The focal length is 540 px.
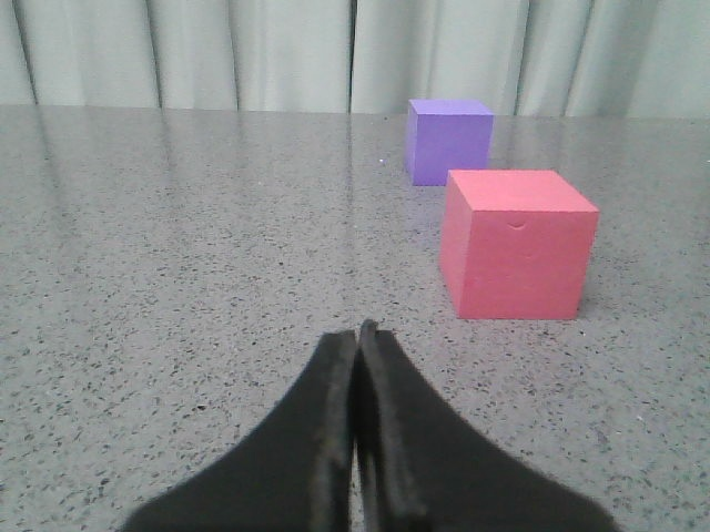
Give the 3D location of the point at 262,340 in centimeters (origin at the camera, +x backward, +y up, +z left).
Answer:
(-25.8, -4.7, 4.4)

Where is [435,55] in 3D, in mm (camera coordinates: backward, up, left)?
(-672, 228, -98)

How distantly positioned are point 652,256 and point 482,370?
0.18 metres

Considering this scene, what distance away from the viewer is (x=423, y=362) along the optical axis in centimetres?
24.5

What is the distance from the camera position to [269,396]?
0.22 m

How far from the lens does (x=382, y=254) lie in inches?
13.44

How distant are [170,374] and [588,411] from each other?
0.17m

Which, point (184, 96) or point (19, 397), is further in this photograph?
point (184, 96)

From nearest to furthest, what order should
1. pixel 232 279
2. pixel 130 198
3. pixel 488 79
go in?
1. pixel 232 279
2. pixel 130 198
3. pixel 488 79

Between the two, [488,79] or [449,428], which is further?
[488,79]

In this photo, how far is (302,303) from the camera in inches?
11.33

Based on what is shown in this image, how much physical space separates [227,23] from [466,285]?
0.52 meters

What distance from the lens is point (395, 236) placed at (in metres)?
0.36

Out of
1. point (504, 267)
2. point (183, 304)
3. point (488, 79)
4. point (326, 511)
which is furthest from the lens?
point (488, 79)

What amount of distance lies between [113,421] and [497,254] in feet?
0.59

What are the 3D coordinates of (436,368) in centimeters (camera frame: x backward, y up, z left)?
(-24.2, -5.7, -3.6)

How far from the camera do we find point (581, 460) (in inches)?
7.77

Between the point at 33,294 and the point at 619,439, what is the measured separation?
287 mm

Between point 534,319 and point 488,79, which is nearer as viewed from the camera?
point 534,319

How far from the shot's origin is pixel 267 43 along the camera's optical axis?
0.67 meters

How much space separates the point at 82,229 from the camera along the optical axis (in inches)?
14.43

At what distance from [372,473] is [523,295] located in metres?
0.20

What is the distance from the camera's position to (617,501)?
182 mm
